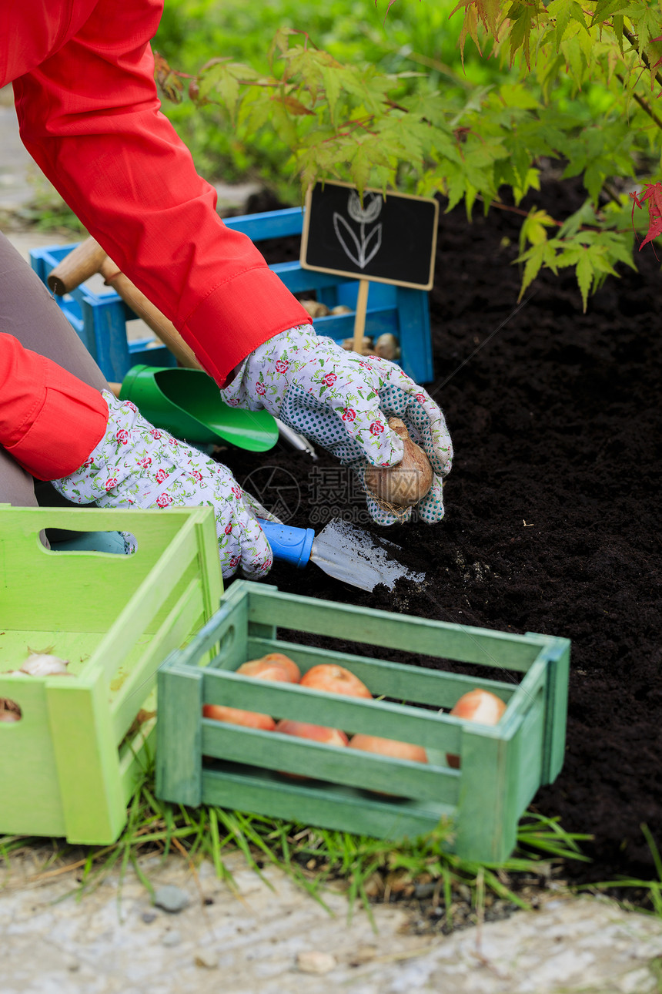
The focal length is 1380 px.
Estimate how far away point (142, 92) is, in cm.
112.6
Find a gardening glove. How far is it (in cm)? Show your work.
Pixel: (346, 408)
Edges: (252, 352), (449, 471)
Apparent size = √((449 - 252)² + (471 - 352)²) = 230 px
True size ≈ 18.7 cm
Distance = focal length · true size / apparent size = 1380 · 18.7 / 230 = 112.2 cm
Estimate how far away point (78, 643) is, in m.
1.065
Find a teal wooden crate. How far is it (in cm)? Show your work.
Pixel: (347, 770)
Edges: (160, 703), (562, 743)
Apparent size = √((562 - 160)² + (743 - 703)²) = 404 px
True size ≈ 26.7 cm
Distance = focal length · true size / apparent size = 1380 · 26.7 / 404 = 91.2 cm
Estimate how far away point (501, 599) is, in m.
1.159
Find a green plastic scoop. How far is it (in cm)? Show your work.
Pixel: (195, 408)
Edges: (123, 380), (276, 441)
Apparent size = √((276 - 123)² + (441 - 380)²) = 165 px
True size ≈ 16.3 cm
Distance = focal length · true size / apparent size = 1380 · 16.3 / 165 = 136.3 cm
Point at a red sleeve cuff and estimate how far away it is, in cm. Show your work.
Pixel: (240, 319)
Edges: (195, 353), (285, 287)
Apparent size = √((285 - 195)² + (353 - 287)²) = 112 px
True size ≈ 9.0 cm
Distance = focal length · true size / apparent size = 1380 · 9.0 / 112 = 110.9 cm
